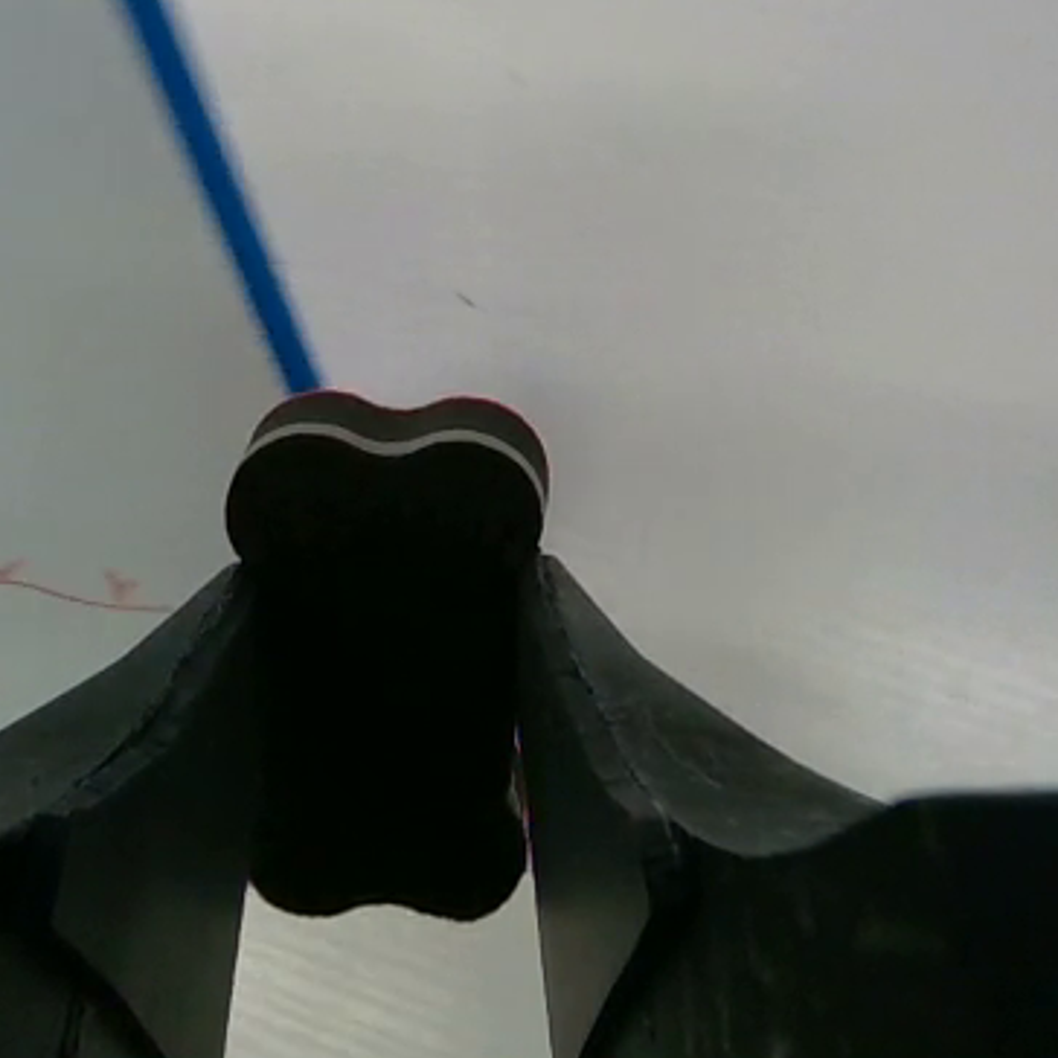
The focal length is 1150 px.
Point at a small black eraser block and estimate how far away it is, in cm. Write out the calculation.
Location: (385, 733)
Endpoints: (363, 904), (391, 408)
Apparent size = sqrt((391 - 363)^2 + (904 - 408)^2) = 497 px
True size: about 6.6 cm
Distance from the camera = focal length * true size / apparent size = 1150 * 6.6 / 497 = 15.3 cm
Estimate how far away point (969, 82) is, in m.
0.29
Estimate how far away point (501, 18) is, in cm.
32.4
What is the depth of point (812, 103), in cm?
29.5
